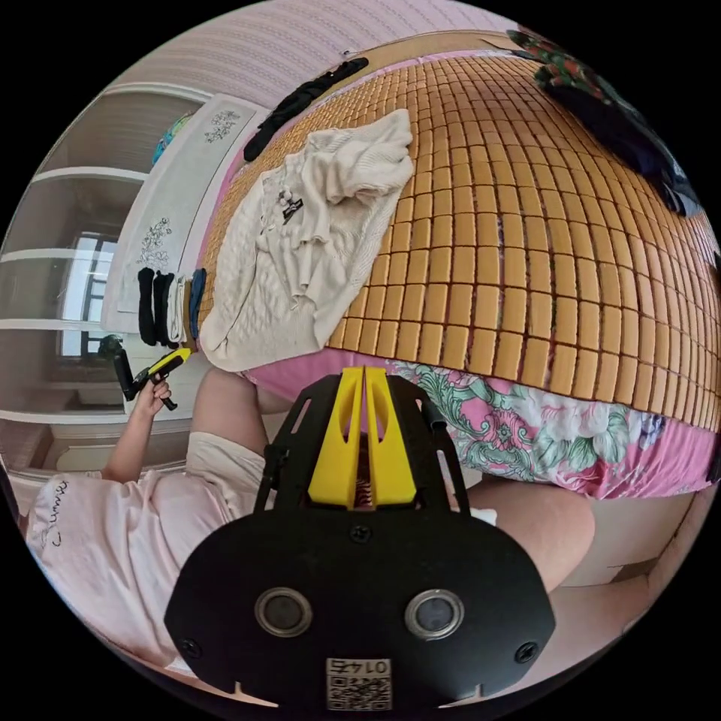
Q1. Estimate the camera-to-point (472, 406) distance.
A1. about 15.3 centimetres

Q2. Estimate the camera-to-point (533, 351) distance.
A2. about 12.2 centimetres

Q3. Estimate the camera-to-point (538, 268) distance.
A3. about 11.5 centimetres

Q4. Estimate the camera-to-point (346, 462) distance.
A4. about 6.8 centimetres

